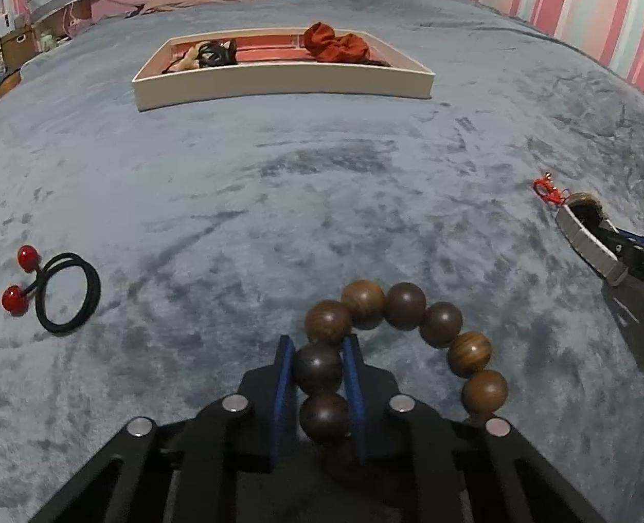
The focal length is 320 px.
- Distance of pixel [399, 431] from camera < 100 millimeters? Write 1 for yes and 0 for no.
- 1
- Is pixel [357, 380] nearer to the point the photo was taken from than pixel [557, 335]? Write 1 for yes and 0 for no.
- 1
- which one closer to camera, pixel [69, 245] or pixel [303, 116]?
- pixel [69, 245]
